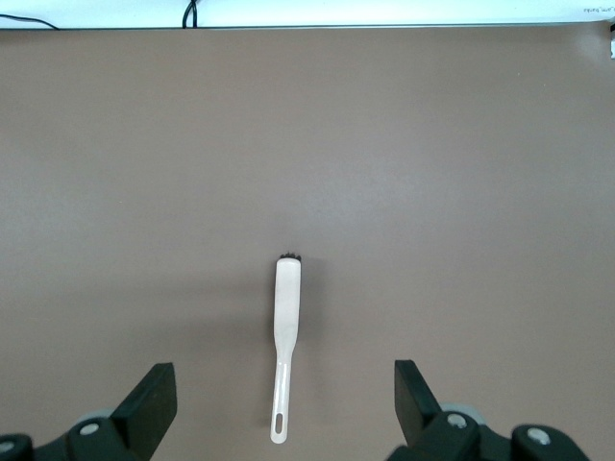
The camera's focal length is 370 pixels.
Question: Let me know the depth of the spot at pixel 260,117. I need it in millimeters.
Answer: I'd say 626 mm.

Question: What distance separates the spot at pixel 171,37 from the camera? I need it in millimeters.
Answer: 625 mm or so.

Question: How much distance separates the camera from the spot at pixel 73,363? I need it in millimeters.
Answer: The depth is 629 mm.

Question: Let me know the depth of the spot at pixel 333,45. I need it in millimeters.
Answer: Maybe 627 mm.

Question: More than 1200 mm between the camera and the spot at pixel 180,108?
Answer: no

